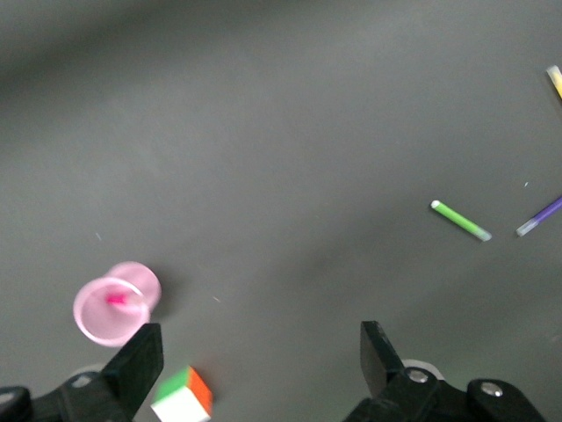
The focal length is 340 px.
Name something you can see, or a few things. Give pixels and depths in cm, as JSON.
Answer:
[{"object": "cup", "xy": [96, 319], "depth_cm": 46.6}, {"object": "marker", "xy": [461, 221], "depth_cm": 60.6}, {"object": "cube", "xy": [184, 398], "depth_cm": 51.0}]

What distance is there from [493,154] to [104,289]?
68.4cm

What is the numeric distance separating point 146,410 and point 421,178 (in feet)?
2.01

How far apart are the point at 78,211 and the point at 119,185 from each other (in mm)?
73

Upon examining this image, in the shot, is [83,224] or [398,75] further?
[398,75]

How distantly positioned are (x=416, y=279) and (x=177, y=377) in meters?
0.45

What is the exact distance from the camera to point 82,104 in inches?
19.59

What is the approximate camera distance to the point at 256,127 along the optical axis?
0.54m

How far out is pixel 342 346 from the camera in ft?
2.01

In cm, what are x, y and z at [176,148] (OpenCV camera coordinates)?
(-16.5, -10.3, 52.6)

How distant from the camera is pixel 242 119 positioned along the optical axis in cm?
53.7

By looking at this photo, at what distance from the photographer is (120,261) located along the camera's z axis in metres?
0.53

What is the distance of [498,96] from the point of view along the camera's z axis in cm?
59.9

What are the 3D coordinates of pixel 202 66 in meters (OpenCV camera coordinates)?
(-0.124, -0.227, 0.518)

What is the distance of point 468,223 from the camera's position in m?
0.61

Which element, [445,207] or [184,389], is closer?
[184,389]

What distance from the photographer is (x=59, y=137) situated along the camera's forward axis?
1.635ft

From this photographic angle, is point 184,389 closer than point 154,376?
No
